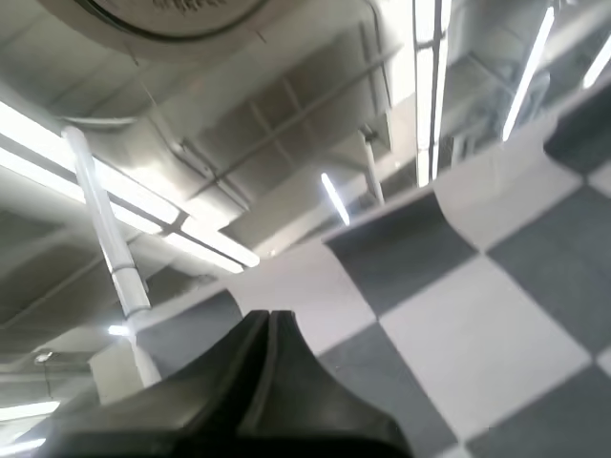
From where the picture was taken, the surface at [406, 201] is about 0.50 m away.
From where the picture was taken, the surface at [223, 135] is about 2.74 m away.
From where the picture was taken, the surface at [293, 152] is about 3.20 m away.
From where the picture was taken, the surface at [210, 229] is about 3.57 m away.
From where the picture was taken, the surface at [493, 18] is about 3.05 m away.
